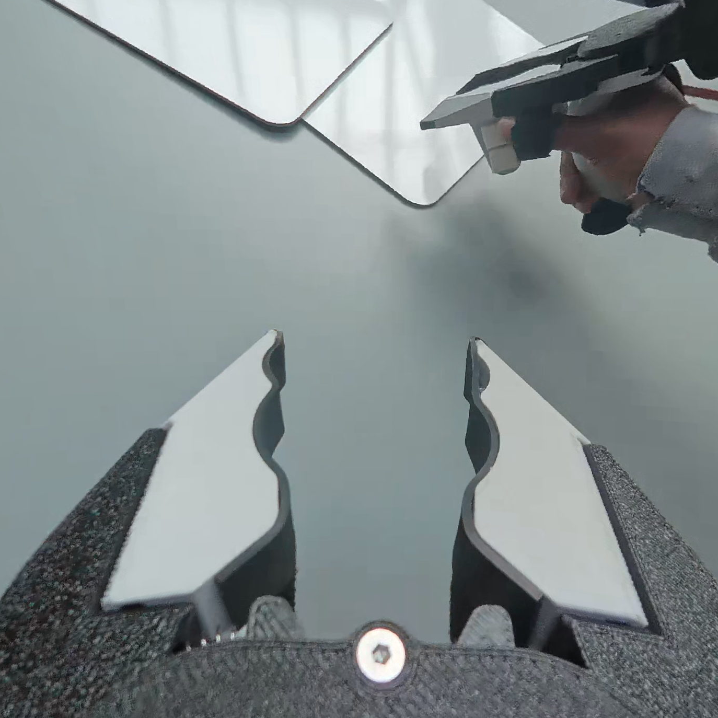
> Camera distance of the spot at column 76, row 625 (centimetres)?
It's roughly 5.7 cm from the lens.
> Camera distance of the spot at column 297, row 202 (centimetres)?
It's roughly 33.8 cm from the lens.
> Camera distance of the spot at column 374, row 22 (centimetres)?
It's roughly 44.8 cm from the lens.
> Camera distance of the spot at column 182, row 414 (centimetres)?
It's roughly 9.9 cm from the lens.
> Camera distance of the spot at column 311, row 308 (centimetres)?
It's roughly 30.1 cm from the lens.
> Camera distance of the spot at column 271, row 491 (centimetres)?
It's roughly 7.8 cm from the lens.
